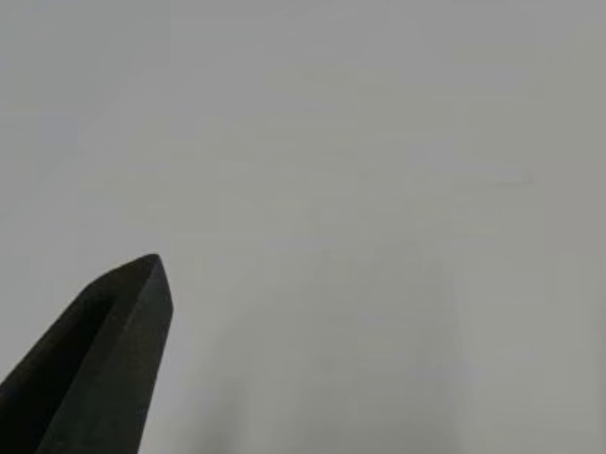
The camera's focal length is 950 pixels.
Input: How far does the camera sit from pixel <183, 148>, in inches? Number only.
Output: 14.4
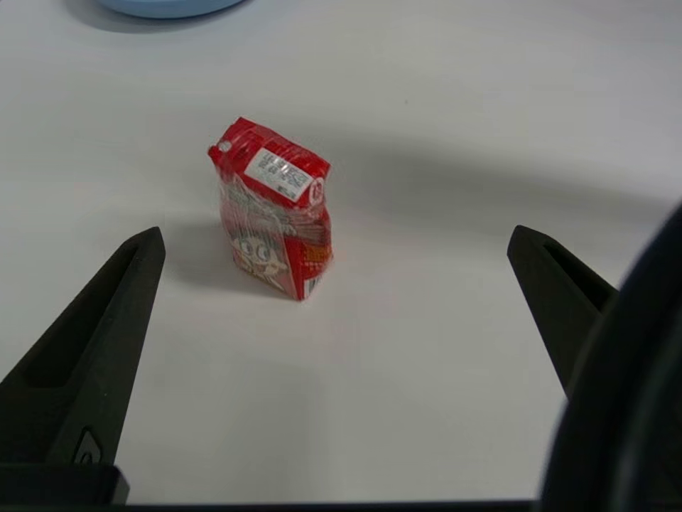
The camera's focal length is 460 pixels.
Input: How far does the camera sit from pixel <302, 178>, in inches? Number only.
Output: 7.0
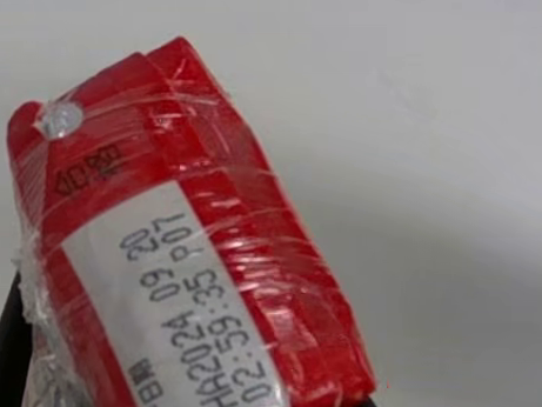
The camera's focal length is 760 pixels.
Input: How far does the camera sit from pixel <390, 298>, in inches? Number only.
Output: 9.7
